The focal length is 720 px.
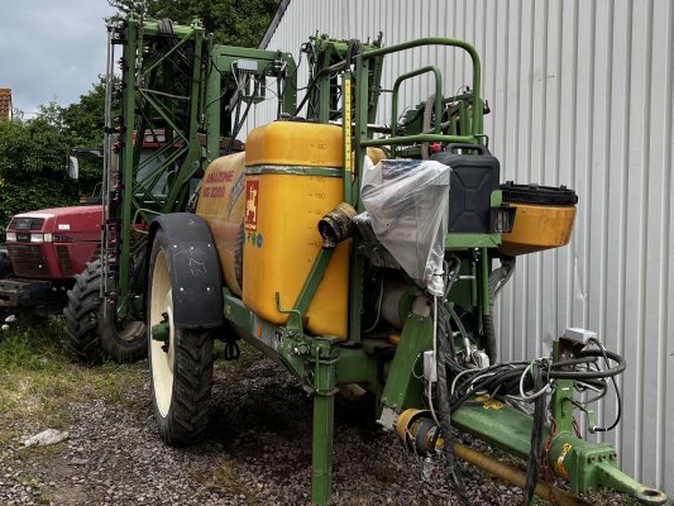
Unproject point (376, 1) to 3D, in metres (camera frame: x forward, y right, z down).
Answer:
(7.38, 0.41, -2.61)

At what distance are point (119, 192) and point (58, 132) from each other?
14580 millimetres

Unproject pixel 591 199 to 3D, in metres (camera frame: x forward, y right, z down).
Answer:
(4.28, 1.53, -0.32)

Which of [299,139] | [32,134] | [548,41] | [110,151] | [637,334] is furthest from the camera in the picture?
[32,134]

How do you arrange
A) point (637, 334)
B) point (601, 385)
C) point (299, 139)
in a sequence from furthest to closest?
1. point (637, 334)
2. point (299, 139)
3. point (601, 385)

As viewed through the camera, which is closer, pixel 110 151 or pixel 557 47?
pixel 557 47

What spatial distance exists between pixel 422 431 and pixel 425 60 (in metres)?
4.18

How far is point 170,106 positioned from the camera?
19.3 ft

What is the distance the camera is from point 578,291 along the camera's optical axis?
4.42m

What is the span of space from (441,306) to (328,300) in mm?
640

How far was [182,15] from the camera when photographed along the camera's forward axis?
25.5 metres

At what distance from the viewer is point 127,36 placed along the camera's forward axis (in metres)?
5.47

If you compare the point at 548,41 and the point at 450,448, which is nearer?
the point at 450,448

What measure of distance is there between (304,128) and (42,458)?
9.09ft

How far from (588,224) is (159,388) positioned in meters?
3.04

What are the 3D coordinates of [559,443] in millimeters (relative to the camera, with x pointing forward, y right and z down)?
(2466, 767, 655)

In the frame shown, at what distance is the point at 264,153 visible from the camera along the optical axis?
3.34 metres

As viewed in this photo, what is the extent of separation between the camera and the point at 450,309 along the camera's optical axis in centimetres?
315

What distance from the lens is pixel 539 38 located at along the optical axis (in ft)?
15.6

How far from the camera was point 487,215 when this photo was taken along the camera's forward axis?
9.62 feet

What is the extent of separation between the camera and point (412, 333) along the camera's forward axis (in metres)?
3.06

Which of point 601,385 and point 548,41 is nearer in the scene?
point 601,385

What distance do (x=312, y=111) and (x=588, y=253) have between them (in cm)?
191
